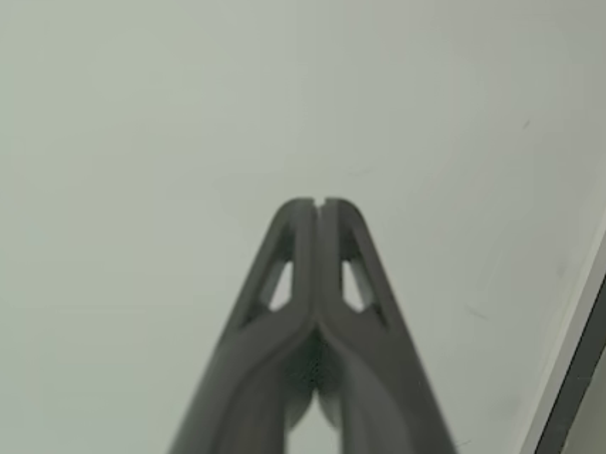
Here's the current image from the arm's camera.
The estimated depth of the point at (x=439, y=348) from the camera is 930 millimetres.
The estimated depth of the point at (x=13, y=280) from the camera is 839 millimetres.
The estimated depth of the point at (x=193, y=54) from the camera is 681 millimetres.
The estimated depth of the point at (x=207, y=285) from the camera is 855 millimetres.
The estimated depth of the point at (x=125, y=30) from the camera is 665 millimetres.
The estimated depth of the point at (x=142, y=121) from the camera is 723 millimetres.
